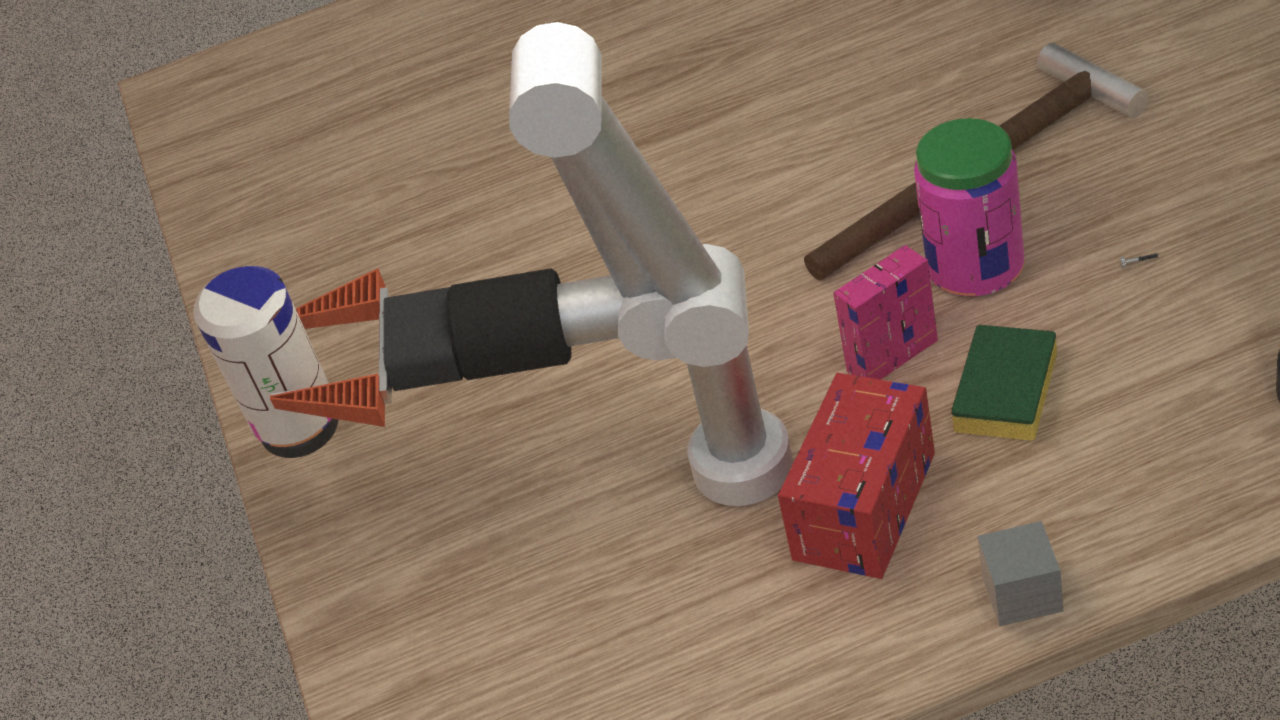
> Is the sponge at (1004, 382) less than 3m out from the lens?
Yes
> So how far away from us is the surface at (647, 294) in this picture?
1.40m
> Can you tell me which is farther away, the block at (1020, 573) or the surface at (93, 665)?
The surface at (93, 665)
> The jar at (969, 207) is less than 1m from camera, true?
No
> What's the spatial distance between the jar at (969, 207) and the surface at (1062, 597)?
0.34m
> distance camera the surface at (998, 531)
1.40m
